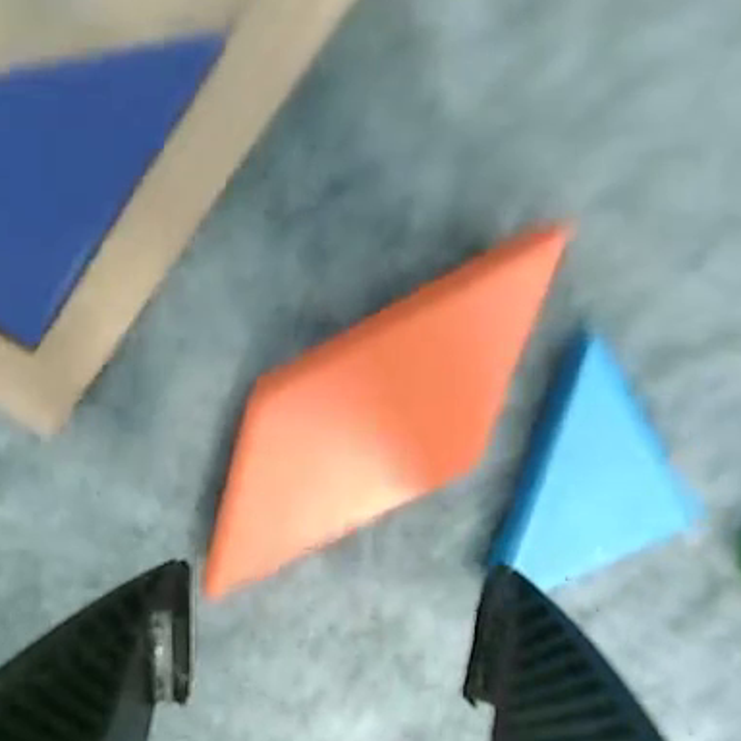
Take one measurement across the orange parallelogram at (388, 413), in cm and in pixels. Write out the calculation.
Actual size ≈ 2.7 cm
Edge pixels: (344, 332), (430, 489)
Size in the image = √((430 - 344)² + (489 - 332)²) = 179 px
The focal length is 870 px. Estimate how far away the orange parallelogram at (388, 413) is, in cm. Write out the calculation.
Distance = focal length × actual size / size in the image = 870 × 2.7 / 179 = 13.1 cm
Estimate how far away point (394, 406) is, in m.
0.122
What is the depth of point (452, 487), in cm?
13.8
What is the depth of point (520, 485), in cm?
13.4
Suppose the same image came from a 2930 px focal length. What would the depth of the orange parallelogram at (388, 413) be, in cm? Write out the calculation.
Distance = focal length × actual size / size in the image = 2930 × 2.7 / 179 = 44.2 cm
